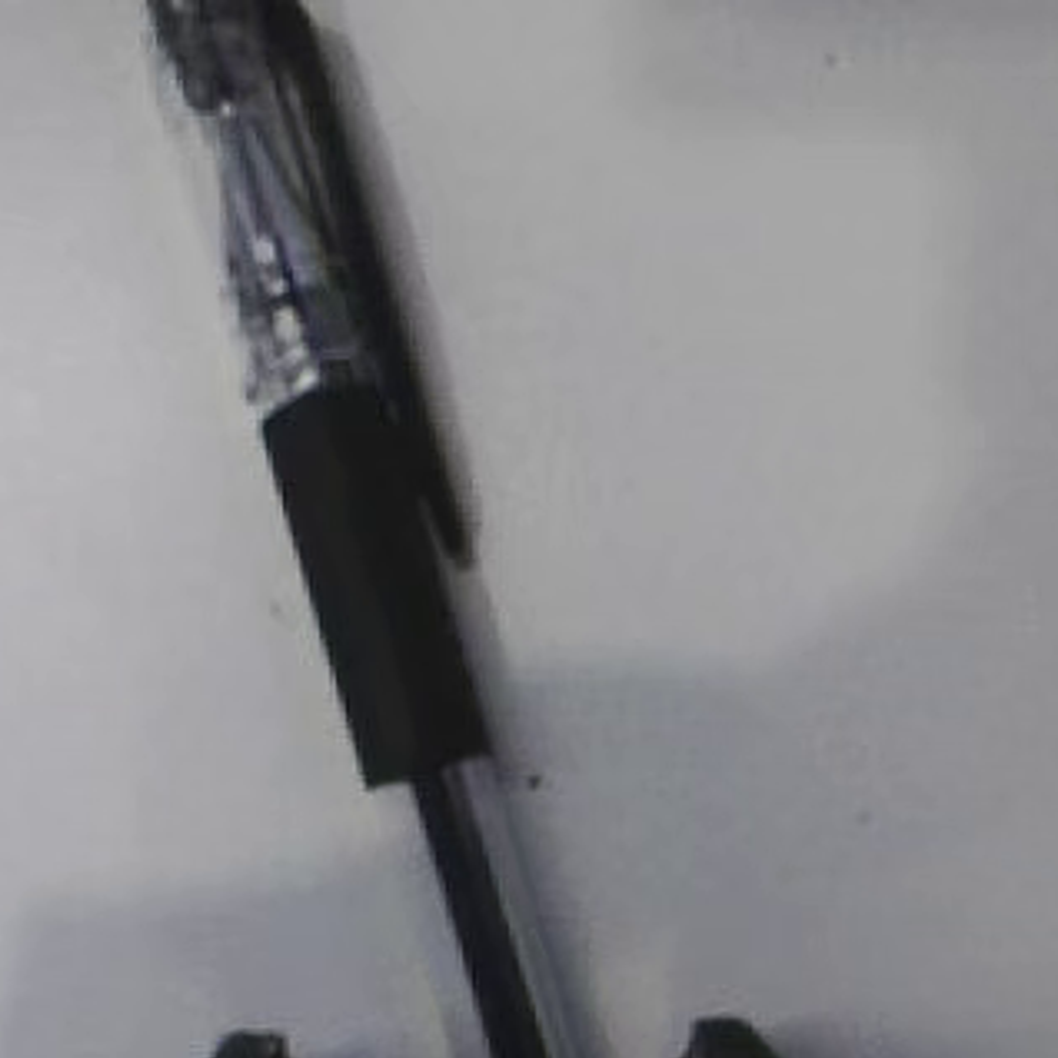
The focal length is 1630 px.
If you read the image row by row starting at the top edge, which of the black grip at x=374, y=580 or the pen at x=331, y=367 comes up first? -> The pen
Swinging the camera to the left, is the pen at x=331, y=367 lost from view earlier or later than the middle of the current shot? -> Later
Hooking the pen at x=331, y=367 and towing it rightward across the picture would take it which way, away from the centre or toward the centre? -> Toward the centre
